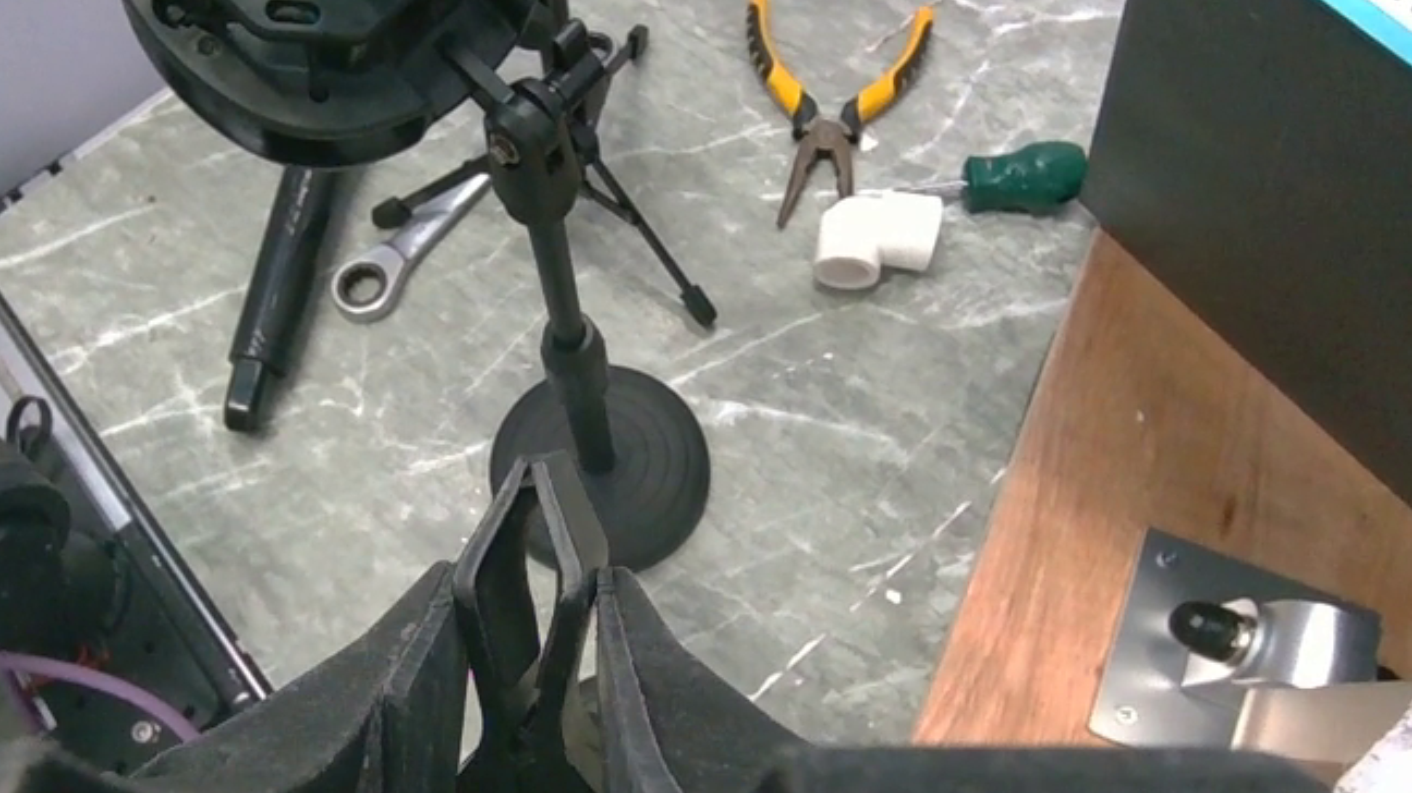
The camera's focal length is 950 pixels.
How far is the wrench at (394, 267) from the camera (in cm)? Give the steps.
Physical size ≈ 9.5 cm
Opposite edges: (339, 310), (470, 210)
Size in pixels = √((470 - 339)² + (310 - 210)²) = 165 px
Depth = focal length · physical size / size in pixels = 950 · 9.5 / 165 = 54.7 cm
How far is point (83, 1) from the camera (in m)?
0.563
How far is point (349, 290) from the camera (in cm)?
52.9
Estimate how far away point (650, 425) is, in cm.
46.9
